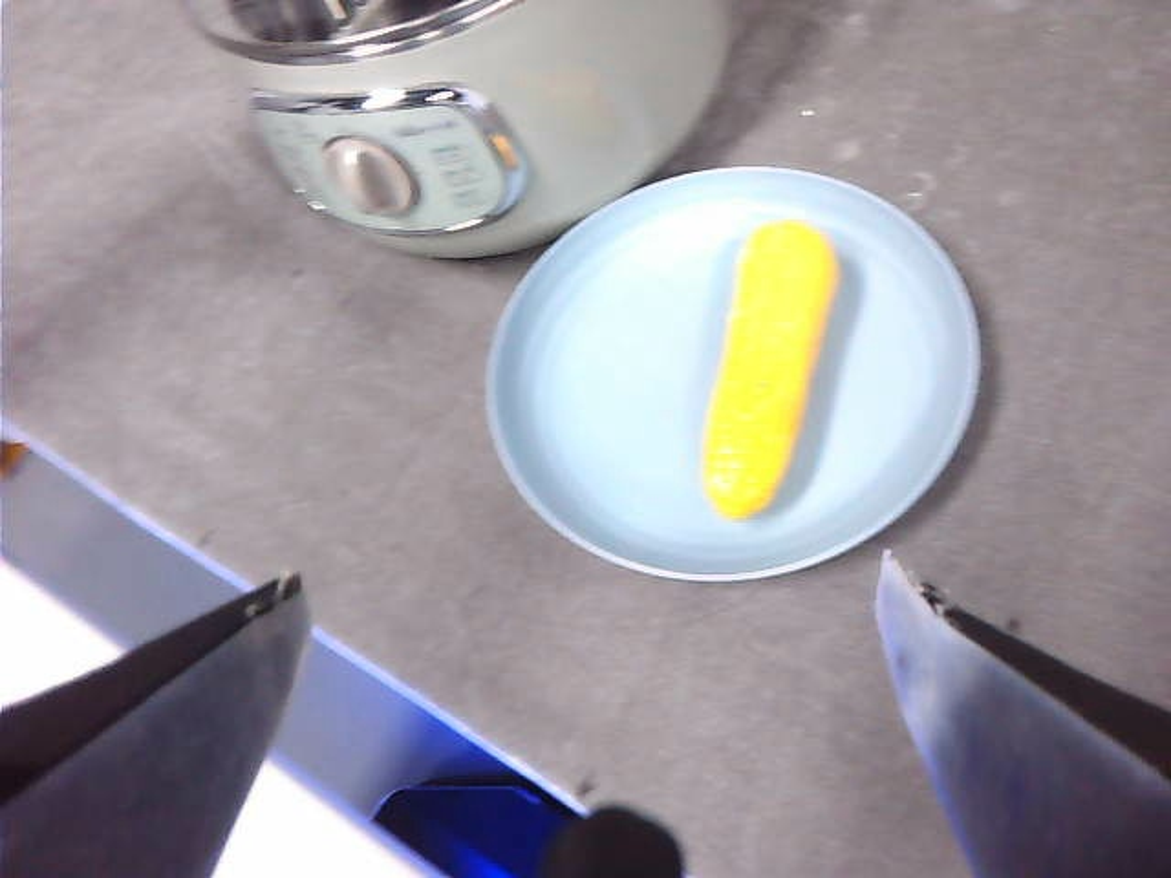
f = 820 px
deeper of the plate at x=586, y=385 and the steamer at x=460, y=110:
plate
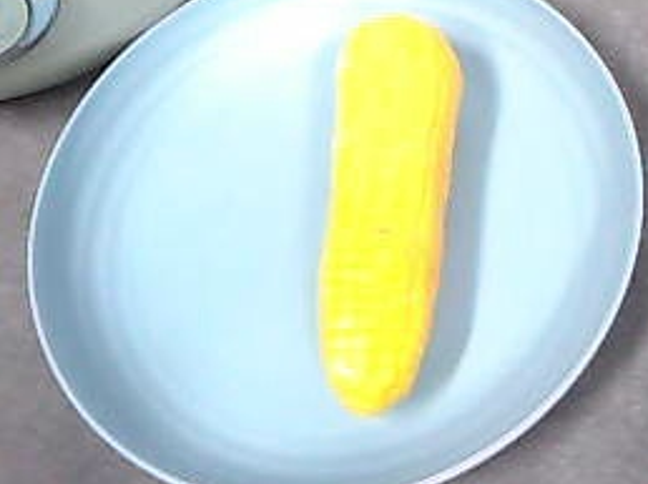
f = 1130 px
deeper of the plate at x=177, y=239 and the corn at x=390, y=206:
plate
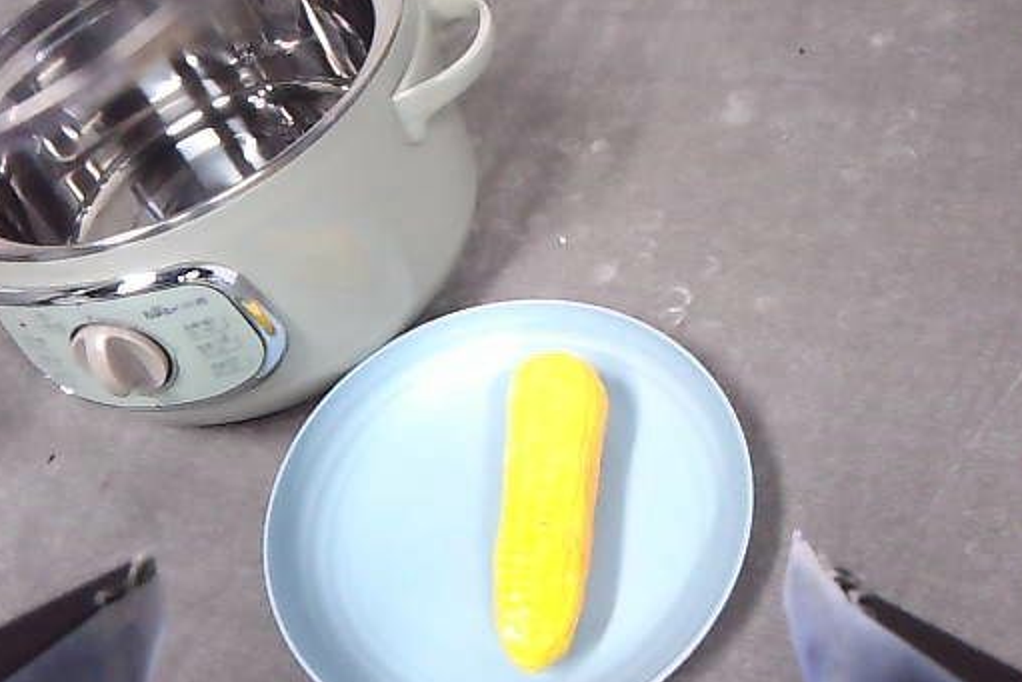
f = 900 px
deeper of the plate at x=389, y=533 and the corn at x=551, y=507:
plate
